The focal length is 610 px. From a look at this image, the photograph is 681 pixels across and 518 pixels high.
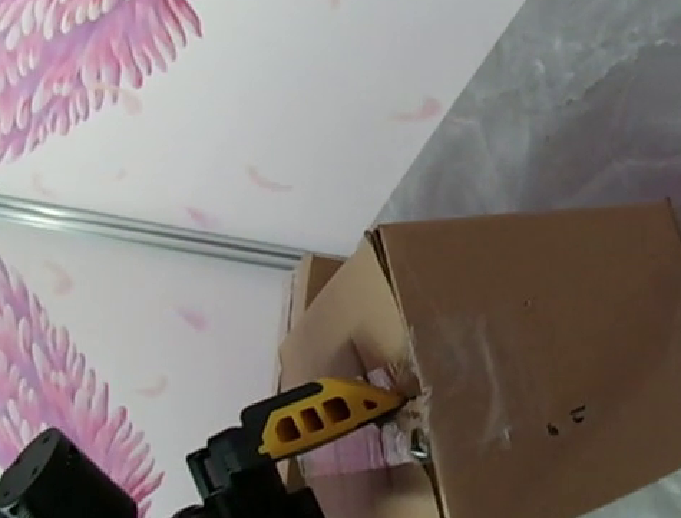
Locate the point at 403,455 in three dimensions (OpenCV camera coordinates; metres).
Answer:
(0.025, 0.083, 0.246)

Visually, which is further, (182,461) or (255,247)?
(255,247)

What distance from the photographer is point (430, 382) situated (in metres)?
0.227

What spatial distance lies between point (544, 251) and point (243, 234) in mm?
810

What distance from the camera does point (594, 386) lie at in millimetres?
235

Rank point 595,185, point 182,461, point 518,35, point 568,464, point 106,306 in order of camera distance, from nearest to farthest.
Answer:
point 568,464
point 595,185
point 518,35
point 182,461
point 106,306

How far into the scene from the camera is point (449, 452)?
0.220 m

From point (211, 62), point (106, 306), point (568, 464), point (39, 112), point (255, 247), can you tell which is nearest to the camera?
point (568, 464)

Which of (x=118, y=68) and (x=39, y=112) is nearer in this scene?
(x=118, y=68)

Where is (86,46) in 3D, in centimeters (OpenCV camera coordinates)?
(-31.6, -25.3, 65.4)

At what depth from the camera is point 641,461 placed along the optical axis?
228 millimetres

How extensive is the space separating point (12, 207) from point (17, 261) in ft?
0.324

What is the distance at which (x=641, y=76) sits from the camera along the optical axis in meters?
0.364

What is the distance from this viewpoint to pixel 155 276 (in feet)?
3.242

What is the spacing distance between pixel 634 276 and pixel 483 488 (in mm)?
120

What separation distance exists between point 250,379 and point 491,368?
767 mm

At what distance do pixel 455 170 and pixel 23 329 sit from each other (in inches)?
28.67

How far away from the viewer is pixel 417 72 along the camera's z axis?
664 mm

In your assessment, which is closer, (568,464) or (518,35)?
(568,464)

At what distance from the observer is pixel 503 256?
245 millimetres

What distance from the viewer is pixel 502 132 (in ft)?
1.854

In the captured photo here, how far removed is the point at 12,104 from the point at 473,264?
0.760 metres

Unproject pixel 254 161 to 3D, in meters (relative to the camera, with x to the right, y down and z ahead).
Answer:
(-0.122, -0.136, 0.841)
